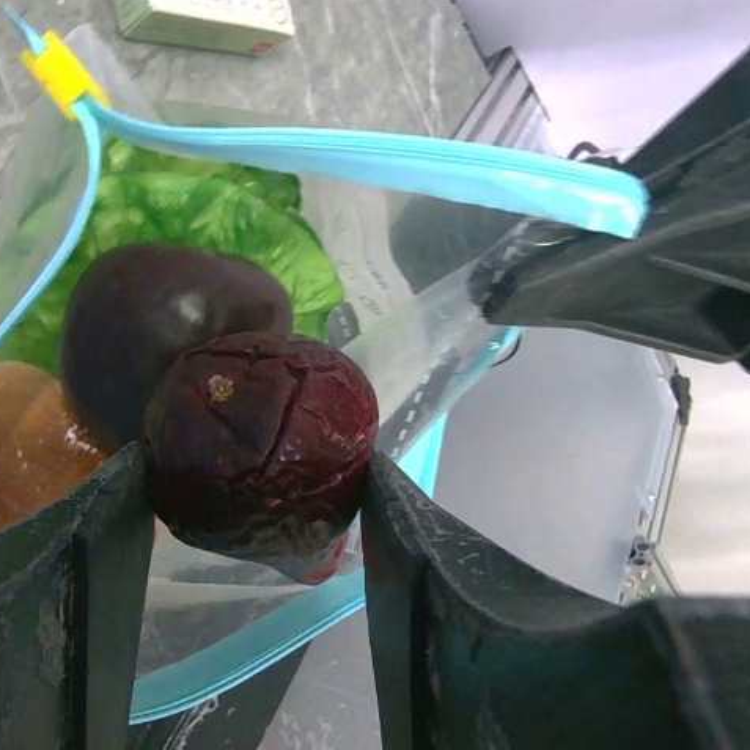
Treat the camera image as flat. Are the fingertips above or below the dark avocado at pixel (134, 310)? The fingertips appear below the dark avocado at pixel (134, 310) in the camera image.
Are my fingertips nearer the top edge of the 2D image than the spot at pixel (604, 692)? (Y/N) Y.
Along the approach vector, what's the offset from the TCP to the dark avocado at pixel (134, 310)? 3.0cm forward.
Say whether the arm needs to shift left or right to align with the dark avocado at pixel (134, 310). Left, no doubt.
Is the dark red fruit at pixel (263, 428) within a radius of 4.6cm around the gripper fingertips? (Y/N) Y
